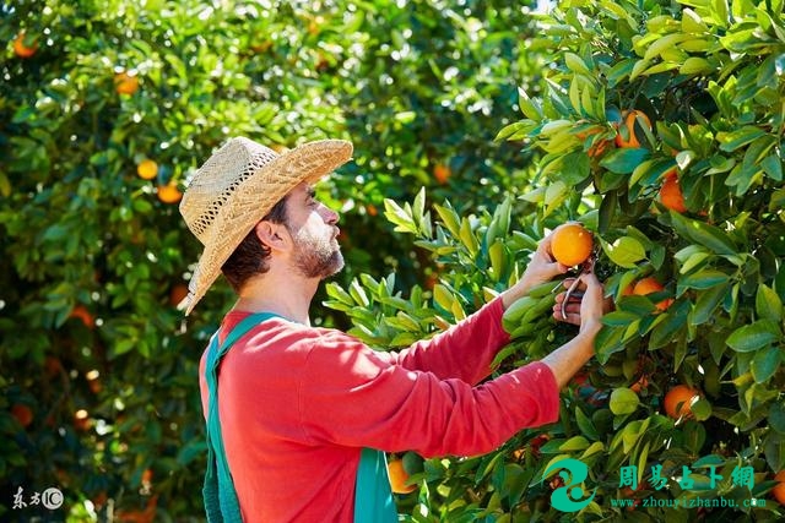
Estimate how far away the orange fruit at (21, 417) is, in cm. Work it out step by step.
Edge pixels: (23, 404), (23, 426)
True size ≈ 7.2 cm
Size in pixels = 426 - 404 = 22 px
Focal length ≈ 1340 px
Depth = focal length * true size / size in pixels = 1340 * 7.2 / 22 = 438.5 cm
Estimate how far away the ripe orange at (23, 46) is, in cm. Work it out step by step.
Edge pixels: (15, 38), (33, 56)
True size ≈ 7.9 cm
Size in pixels = sqrt((33 - 15)^2 + (56 - 38)^2) = 25 px
Depth = focal length * true size / size in pixels = 1340 * 7.9 / 25 = 423.4 cm
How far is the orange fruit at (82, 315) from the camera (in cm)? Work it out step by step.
Edge pixels: (71, 311), (95, 324)
True size ≈ 8.9 cm
Size in pixels = sqrt((95 - 71)^2 + (324 - 311)^2) = 27 px
Depth = focal length * true size / size in pixels = 1340 * 8.9 / 27 = 441.7 cm
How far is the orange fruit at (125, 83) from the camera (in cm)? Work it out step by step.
Edge pixels: (114, 83), (139, 83)
True size ≈ 7.2 cm
Size in pixels = 139 - 114 = 25 px
Depth = focal length * true size / size in pixels = 1340 * 7.2 / 25 = 385.9 cm
